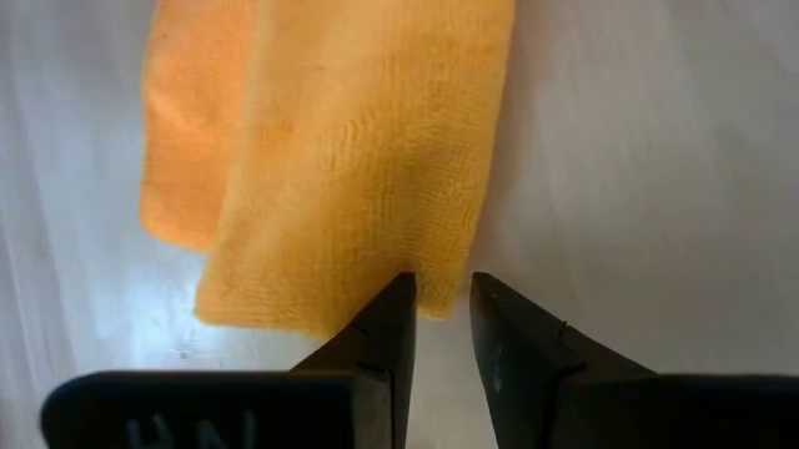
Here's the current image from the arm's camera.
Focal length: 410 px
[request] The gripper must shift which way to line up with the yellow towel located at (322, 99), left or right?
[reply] Left.
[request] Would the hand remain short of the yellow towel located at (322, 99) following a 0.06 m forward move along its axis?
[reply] No.
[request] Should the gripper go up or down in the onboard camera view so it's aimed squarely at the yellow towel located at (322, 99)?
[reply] Up.
